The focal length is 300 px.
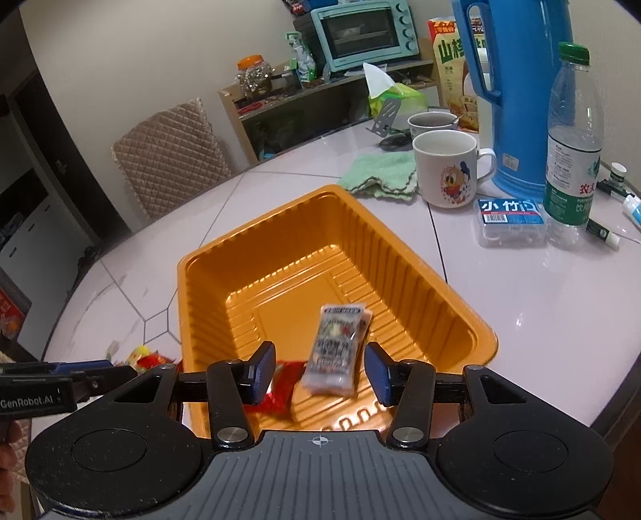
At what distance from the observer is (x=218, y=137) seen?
1276mm

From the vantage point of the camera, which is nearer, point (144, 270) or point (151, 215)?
point (144, 270)

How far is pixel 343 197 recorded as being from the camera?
32.6cm

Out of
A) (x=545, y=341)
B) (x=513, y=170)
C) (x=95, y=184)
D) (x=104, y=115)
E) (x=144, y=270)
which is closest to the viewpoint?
(x=545, y=341)

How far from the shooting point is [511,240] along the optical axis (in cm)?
28.8

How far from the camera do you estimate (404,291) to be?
0.249 metres

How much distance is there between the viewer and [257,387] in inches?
3.68

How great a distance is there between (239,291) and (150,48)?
1330 mm

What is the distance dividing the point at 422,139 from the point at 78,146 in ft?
4.990

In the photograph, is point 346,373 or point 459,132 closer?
point 346,373

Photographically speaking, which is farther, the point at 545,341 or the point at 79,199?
the point at 79,199

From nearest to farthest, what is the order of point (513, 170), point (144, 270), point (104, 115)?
point (513, 170) → point (144, 270) → point (104, 115)

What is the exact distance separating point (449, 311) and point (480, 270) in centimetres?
12.3

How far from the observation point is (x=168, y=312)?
0.385 meters

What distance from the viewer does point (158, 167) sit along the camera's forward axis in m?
1.045

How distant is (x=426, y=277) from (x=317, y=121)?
4.574 ft

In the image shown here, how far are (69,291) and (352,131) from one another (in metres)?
2.717

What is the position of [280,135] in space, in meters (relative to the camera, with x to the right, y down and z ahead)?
(-0.192, -0.680, 1.325)

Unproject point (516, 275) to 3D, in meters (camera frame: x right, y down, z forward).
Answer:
(0.207, -0.001, 0.267)

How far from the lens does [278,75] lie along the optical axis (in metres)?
0.919

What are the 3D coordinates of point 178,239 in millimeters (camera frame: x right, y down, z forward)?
(-269, -72, 522)

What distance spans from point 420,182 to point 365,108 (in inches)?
39.24

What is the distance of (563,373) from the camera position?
184 millimetres
